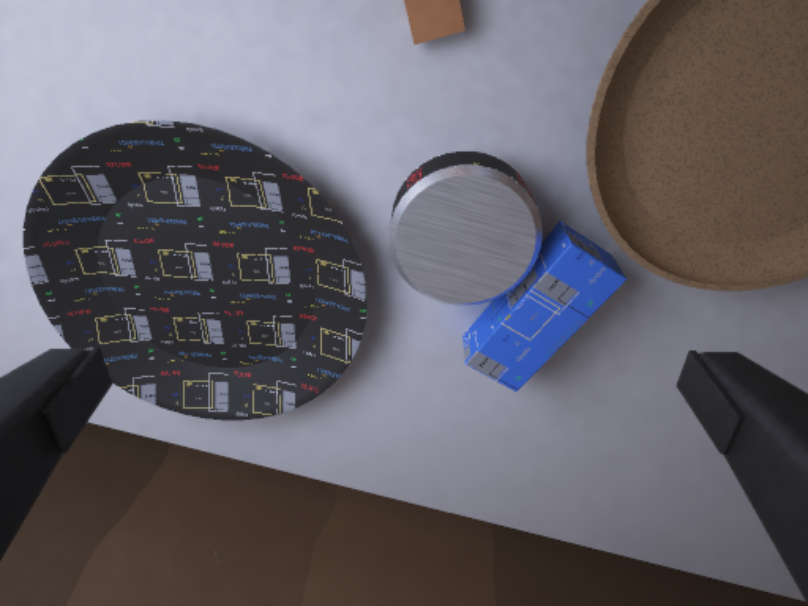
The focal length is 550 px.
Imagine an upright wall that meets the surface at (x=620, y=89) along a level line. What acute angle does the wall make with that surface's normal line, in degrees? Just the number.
25
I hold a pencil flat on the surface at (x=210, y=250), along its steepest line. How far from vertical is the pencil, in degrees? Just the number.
90
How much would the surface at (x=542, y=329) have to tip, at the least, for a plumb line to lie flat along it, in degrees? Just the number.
90
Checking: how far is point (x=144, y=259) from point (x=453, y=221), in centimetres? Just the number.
20.1
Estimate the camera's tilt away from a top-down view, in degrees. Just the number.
31
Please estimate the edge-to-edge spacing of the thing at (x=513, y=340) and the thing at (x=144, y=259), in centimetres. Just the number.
6.7
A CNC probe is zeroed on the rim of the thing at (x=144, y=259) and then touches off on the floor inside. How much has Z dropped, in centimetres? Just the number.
1.6
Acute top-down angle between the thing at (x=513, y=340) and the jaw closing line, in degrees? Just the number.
59
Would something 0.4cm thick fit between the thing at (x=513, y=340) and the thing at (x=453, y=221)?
yep
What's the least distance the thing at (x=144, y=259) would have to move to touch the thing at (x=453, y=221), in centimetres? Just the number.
2.1
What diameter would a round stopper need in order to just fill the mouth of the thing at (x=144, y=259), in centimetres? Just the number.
20.9
